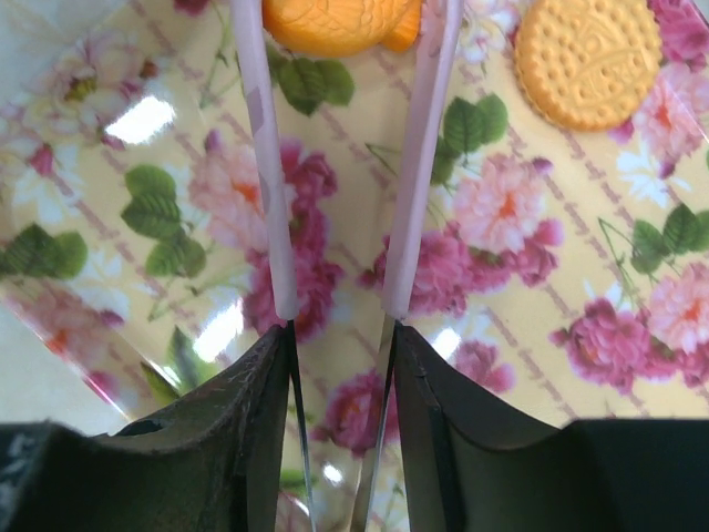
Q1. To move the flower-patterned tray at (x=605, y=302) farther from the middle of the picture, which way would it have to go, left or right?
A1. right

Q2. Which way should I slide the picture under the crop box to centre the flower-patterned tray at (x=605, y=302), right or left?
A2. left

